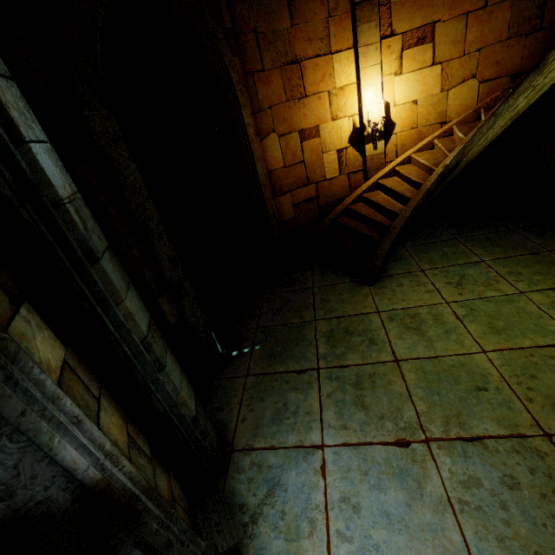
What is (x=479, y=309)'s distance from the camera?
4406 millimetres

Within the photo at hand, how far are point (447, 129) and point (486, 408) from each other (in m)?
6.00

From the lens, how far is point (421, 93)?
643 cm

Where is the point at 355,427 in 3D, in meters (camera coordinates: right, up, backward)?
(0.92, -1.78, -3.28)

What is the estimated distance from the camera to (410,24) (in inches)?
231

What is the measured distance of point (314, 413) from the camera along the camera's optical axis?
3.56m

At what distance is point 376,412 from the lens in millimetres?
3379

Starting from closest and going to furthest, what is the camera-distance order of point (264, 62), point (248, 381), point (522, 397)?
point (522, 397) < point (248, 381) < point (264, 62)

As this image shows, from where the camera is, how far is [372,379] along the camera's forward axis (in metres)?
3.78

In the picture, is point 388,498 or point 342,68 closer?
point 388,498

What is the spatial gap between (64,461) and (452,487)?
10.3 ft

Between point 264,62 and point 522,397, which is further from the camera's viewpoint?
point 264,62

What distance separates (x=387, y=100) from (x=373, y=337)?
569cm

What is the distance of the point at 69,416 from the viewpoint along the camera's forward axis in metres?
1.43

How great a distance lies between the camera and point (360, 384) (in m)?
3.76

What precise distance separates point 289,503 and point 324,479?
43 cm

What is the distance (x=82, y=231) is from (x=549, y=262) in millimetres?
6911

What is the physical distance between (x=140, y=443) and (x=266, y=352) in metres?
2.59

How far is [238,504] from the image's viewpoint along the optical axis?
2.89 m

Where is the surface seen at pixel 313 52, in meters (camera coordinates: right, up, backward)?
(0.78, 4.86, -5.99)

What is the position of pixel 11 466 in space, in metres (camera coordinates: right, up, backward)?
(-1.17, -0.84, -1.23)

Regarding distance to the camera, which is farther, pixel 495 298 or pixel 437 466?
pixel 495 298

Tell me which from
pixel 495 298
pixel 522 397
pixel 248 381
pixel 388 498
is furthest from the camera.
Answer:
pixel 495 298
